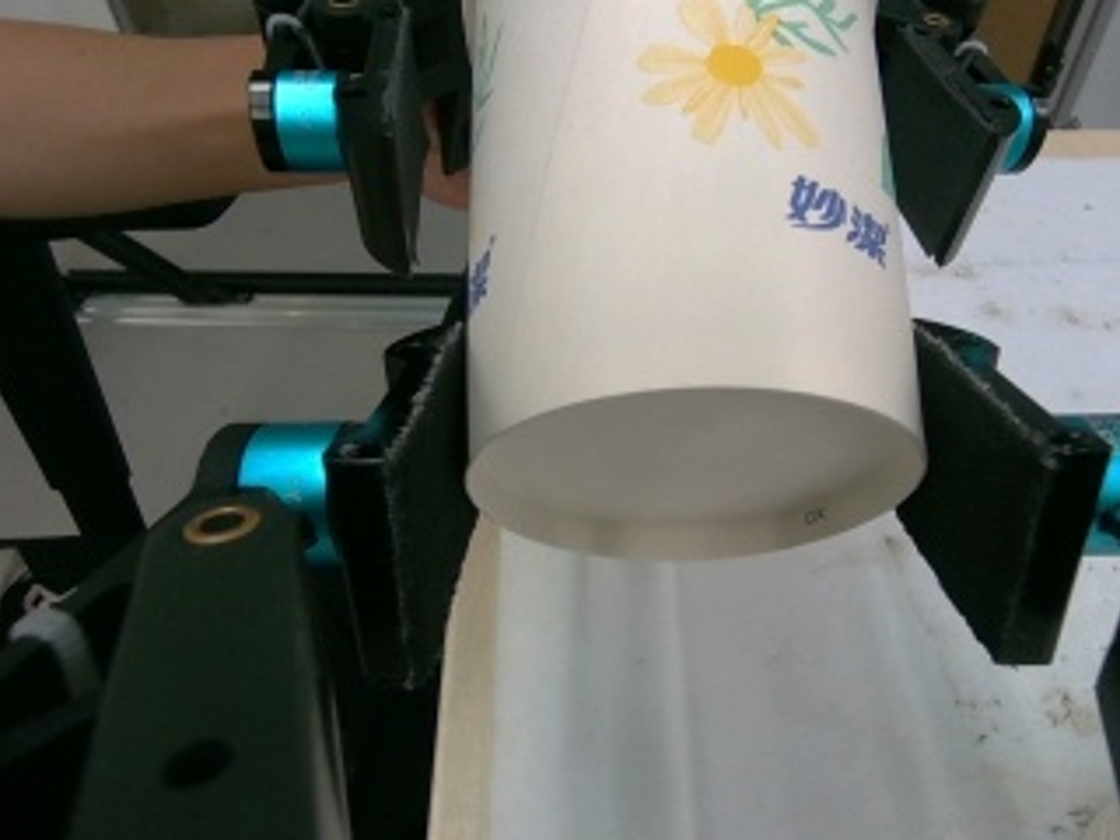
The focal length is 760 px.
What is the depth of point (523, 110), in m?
0.090
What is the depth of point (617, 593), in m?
0.259
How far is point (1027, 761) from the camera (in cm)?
21.8
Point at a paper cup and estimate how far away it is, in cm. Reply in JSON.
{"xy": [698, 421], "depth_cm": 8.1}
